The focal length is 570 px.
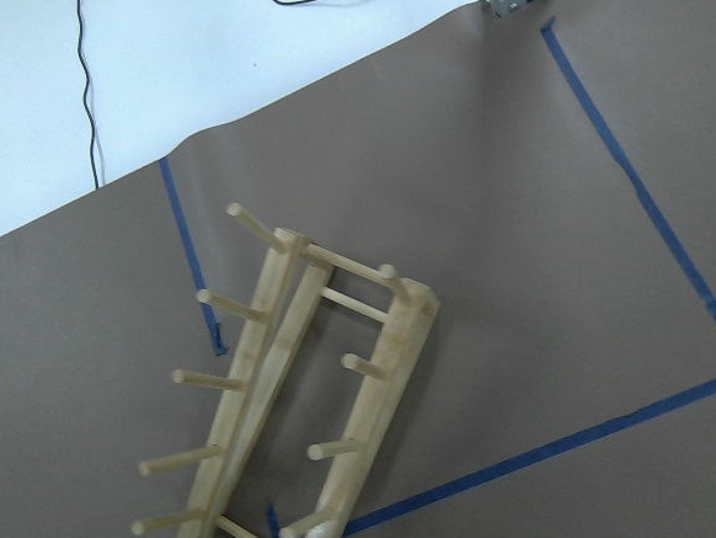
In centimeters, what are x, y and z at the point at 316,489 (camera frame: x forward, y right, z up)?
(48.3, -3.5, -18.6)

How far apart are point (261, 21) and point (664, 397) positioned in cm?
63.7

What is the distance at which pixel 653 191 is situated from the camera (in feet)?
1.555

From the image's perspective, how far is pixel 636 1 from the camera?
0.516m

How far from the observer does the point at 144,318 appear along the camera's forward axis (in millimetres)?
562

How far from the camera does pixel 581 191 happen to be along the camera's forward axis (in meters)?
0.489

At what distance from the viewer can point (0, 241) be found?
2.066ft

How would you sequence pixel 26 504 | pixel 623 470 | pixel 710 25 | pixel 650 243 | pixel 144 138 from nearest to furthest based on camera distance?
pixel 623 470 < pixel 650 243 < pixel 710 25 < pixel 26 504 < pixel 144 138

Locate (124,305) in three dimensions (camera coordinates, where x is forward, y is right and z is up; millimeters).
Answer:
(571, -231, -37)

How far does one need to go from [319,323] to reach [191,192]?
19.6cm

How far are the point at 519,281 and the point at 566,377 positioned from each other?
8.7 centimetres

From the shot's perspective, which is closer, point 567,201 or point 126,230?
point 567,201

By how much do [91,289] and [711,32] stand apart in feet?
2.069

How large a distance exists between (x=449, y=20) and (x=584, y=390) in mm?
367

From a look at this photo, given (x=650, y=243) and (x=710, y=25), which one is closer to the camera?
(x=650, y=243)

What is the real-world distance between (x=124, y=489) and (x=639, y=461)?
0.440 metres

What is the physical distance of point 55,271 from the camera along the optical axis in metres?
0.602

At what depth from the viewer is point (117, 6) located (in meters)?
0.820

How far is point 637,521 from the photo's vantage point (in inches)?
16.55

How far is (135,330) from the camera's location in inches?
22.08

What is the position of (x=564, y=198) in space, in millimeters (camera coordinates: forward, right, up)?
(491, 178, 61)

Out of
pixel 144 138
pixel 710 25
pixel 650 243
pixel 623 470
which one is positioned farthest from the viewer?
pixel 144 138

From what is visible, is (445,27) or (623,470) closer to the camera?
(623,470)
